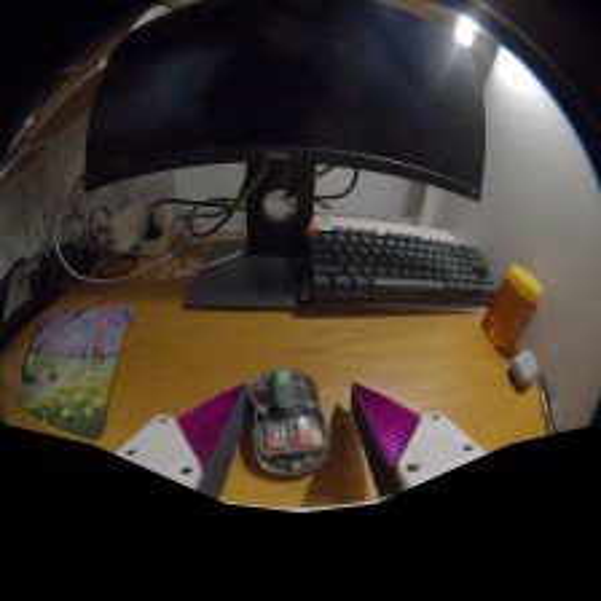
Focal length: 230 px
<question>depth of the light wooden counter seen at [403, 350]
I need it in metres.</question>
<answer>0.259 metres</answer>
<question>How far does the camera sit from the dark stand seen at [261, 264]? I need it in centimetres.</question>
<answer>36.3 centimetres</answer>
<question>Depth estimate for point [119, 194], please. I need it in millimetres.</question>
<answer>335 millimetres</answer>
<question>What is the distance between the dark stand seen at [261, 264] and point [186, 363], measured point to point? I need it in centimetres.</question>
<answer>19.6 centimetres</answer>
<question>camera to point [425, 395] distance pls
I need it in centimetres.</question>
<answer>20.9 centimetres</answer>
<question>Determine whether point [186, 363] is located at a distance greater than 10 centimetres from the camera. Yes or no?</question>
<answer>yes</answer>
